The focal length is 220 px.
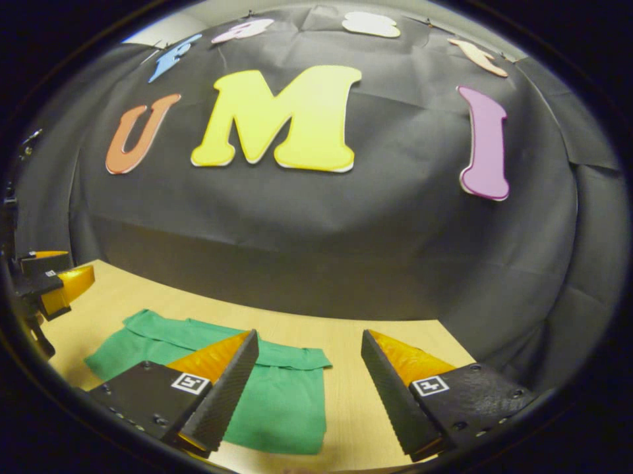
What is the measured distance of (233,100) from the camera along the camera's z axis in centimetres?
35.4

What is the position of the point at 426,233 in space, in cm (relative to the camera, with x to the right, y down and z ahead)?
(21.1, -0.9, 36.4)

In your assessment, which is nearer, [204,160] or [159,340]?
[159,340]

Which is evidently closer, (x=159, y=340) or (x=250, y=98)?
(x=159, y=340)

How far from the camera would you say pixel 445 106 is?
30.2 centimetres

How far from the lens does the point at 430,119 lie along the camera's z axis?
1.030 ft

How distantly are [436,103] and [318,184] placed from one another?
33.9 centimetres

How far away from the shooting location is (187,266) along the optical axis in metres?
0.420

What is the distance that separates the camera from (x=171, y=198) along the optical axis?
38.2 cm

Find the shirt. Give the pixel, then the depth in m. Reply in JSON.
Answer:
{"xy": [285, 401], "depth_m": 0.201}

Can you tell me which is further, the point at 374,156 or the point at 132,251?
the point at 132,251

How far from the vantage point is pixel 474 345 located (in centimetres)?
38.2

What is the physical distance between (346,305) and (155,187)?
549 millimetres

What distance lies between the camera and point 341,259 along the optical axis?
392mm

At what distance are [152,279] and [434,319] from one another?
785 millimetres

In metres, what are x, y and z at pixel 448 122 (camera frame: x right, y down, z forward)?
(0.266, -0.265, 0.305)

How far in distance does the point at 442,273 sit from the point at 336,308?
0.831 ft

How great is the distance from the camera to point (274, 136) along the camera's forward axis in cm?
35.6
